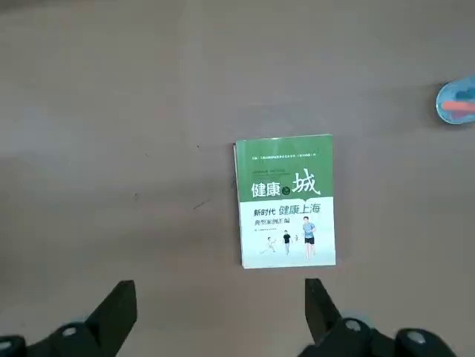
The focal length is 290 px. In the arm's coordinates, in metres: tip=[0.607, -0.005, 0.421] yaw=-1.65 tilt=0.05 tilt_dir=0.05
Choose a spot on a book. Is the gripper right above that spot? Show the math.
Book: pixel (284, 174)
Spot straight below the gripper: (236, 193)
Gap right in the picture ≈ 0.089 m
Gap up in the picture ≈ 0.038 m
Picture right, in the arm's axes = (cos(yaw), sin(yaw)) = (cos(-1.65), sin(-1.65)) = (-0.079, -0.997)
Picture up, in the arm's axes = (-sin(yaw), cos(yaw)) = (0.997, -0.079)
Move = gap right × picture right + gap up × picture up = 0.089 × (-0.079, -0.997) + 0.038 × (0.997, -0.079) = (0.031, -0.092) m
New position = tip + move = (0.607, -0.005) + (0.031, -0.092) = (0.638, -0.097) m
Length of the move = √(0.031² + (-0.092)²) = 0.097 m
Lined up (within 0.02 m)? 0.097 ≥ 0.02, so no
